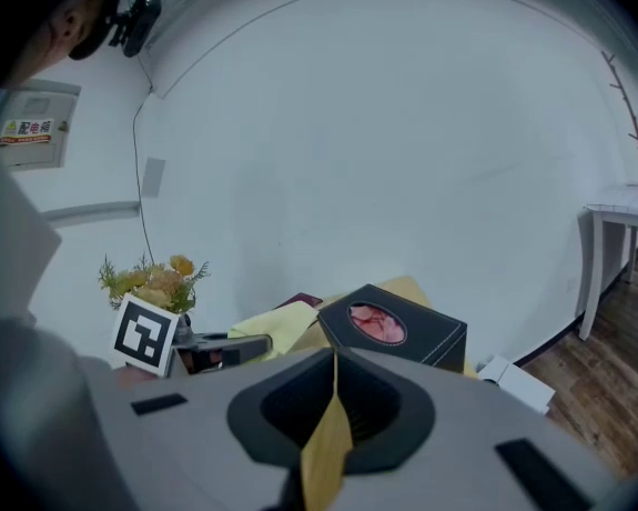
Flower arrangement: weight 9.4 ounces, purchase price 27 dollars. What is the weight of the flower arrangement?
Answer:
9.4 ounces
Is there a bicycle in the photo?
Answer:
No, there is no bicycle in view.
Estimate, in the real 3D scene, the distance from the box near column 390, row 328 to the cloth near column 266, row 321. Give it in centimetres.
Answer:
17.4 centimeters
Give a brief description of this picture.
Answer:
A wide-angle view from a gripper shows a dark box with an oval opening, some yellow material, a bunch of flowers and a black-and-white square marker in front of a plain pale wall.
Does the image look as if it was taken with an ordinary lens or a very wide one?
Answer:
It looks like a very wide fisheye lens, with curved lines and dark corners.
